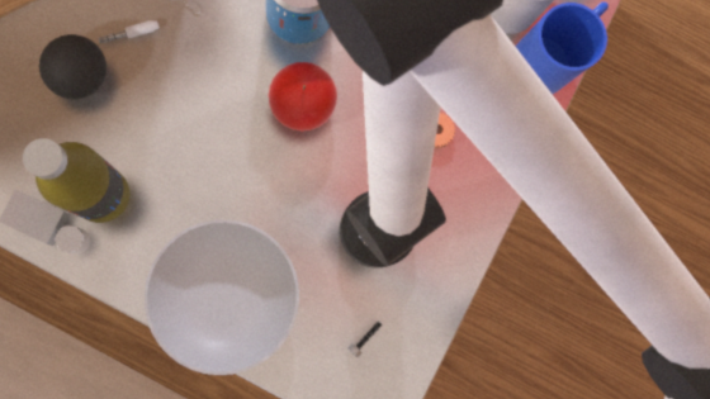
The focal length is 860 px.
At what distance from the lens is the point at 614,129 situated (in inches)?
73.47

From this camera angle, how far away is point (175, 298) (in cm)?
88.0

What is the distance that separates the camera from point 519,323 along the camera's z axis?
179.6cm

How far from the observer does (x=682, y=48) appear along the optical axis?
1904 millimetres

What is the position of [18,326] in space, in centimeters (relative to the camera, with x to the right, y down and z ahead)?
(-58.9, 22.1, 150.5)

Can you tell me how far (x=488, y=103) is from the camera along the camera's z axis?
0.41 m

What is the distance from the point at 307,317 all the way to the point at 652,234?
0.47 meters

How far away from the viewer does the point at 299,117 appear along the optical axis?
868 millimetres

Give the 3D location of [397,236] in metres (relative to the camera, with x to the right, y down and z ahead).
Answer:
(0.036, 0.031, 0.742)

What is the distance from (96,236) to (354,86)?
0.32m

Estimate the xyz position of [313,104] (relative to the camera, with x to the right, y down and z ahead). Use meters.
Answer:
(-0.042, -0.096, 0.864)

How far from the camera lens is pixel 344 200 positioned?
918mm

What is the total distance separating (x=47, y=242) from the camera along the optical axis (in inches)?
33.75

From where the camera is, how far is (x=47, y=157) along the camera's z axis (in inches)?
26.24
